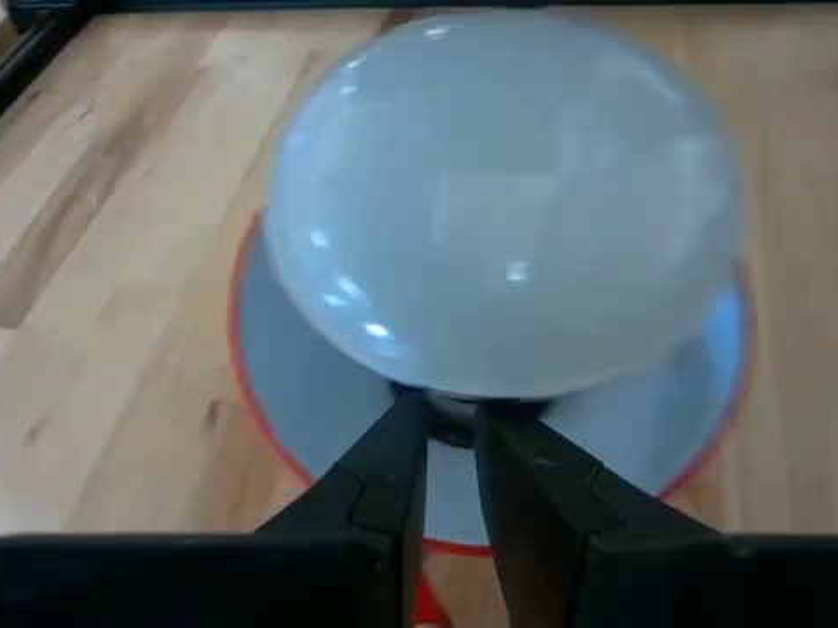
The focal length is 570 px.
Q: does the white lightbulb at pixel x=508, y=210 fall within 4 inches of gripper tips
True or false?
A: true
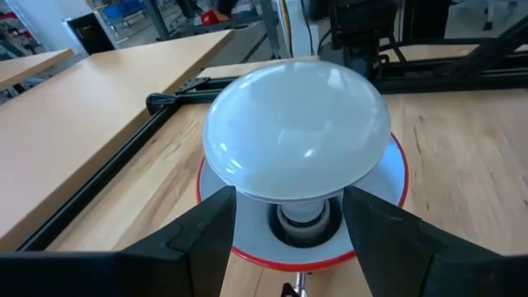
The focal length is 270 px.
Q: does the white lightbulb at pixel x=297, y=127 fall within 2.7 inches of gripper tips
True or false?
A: true
